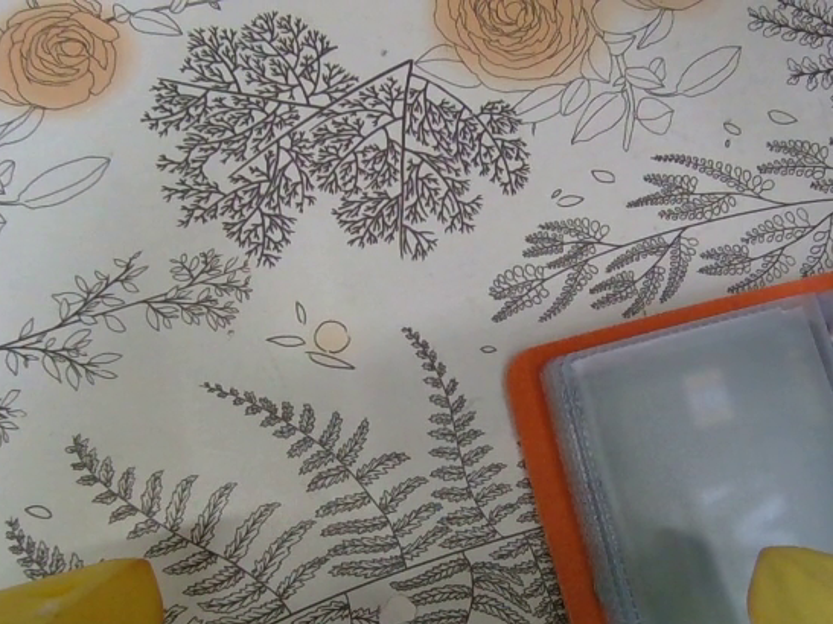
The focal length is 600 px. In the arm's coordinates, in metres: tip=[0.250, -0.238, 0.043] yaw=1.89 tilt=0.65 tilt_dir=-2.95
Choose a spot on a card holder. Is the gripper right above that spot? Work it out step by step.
Card holder: pixel (711, 487)
Spot straight below the gripper: (439, 559)
Gap right in the picture ≈ 0.057 m
Gap up in the picture ≈ 0.014 m
Picture right, in the arm's axes = (cos(yaw), sin(yaw)) = (cos(1.89), sin(1.89)) = (-0.314, 0.949)
Picture up, in the arm's axes = (-sin(yaw), cos(yaw)) = (-0.949, -0.314)
Move = gap right · picture right + gap up · picture up = 0.057 · (-0.314, 0.949) + 0.014 · (-0.949, -0.314) = (-0.031, 0.050) m
New position = tip + move = (0.250, -0.238) + (-0.031, 0.050) = (0.219, -0.188) m
Distance to move = √((-0.031)² + 0.050²) = 0.059 m
Lined up (within 0.02 m)? 0.059 ≥ 0.02, so no
